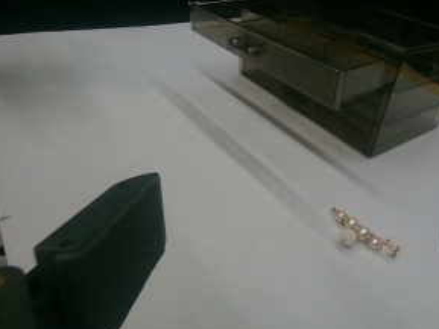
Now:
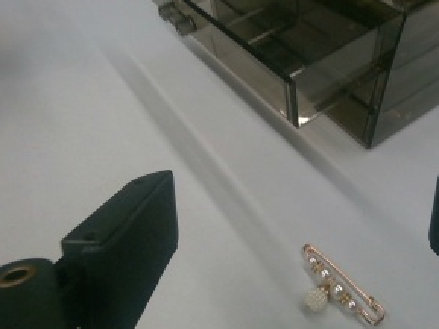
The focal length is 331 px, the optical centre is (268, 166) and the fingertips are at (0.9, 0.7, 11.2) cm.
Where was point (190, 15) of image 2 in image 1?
[256, 45]
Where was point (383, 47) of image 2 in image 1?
[387, 77]
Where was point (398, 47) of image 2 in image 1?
[397, 80]
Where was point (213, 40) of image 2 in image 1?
[273, 60]
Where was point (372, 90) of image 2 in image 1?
[377, 106]
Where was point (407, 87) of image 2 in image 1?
[398, 112]
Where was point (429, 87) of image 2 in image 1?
[410, 119]
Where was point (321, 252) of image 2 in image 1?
[345, 211]
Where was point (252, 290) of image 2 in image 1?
[296, 233]
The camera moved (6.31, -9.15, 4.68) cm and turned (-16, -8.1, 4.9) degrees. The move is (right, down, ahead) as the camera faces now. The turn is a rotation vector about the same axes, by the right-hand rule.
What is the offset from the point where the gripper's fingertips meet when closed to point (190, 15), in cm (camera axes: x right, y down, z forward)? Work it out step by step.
In image 1: (256, 45)
Lens distortion: small
Without the rotation = (256, 45) rotated by (16, 8.1, -4.9) degrees = (289, -76)
Parallax in x = 289 − 190 = 99 px
Pixels from centre = 289 − 268 = 21 px
Depth = (focal length × move right − pixels from centre × move ahead) ÷ parallax = (331 × 6.31 − 21 × 4.68) ÷ 99 = (2088.61 − 98.28) ÷ 99 = 1990.33 ÷ 99 = 20.1 cm
Right of the camera = (x − centre x) × depth ÷ focal length = (190 − 268) × 20.1 ÷ 331 = -4.7 cm
Down from the camera = (y − centre y) × depth ÷ focal length = (15 − 166) × 20.1 ÷ 331 = -9.2 cm
Offset = (right, down, depth) − fingertips = (-4.7, -9.2, 20.1) − (0.9, 0.7, 11.2) = (-5.6, -9.9, 8.9) cm
Between the fingers? no
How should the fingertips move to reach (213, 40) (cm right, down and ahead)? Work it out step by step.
In image 1: (273, 60)
Lens distortion: small
Without the rotation = (273, 60) rotated by (16, 8.1, -4.9) degrees = (310, -59)
Parallax in y = -59 − 40 = -99 px
Pixels from centre = -59 − 166 = -225 px
Depth = (focal length × move down − pixels from centre × move ahead) ÷ parallax = (331 × (-9.15) − (-225) × 4.68) ÷ (-99) = (-3028.65 − (-1053)) ÷ (-99) = -1975.65 ÷ (-99) = 20.0 cm
Right of the camera = (x − centre x) × depth ÷ focal length = (213 − 268) × 20.0 ÷ 331 = -3.3 cm
Down from the camera = (y − centre y) × depth ÷ focal length = (40 − 166) × 20.0 ÷ 331 = -7.6 cm
Offset = (right, down, depth) − fingertips = (-3.3, -7.6, 20.0) − (0.9, 0.7, 11.2) = (-4.2, -8.3, 8.8) cm
Between the fingers? no
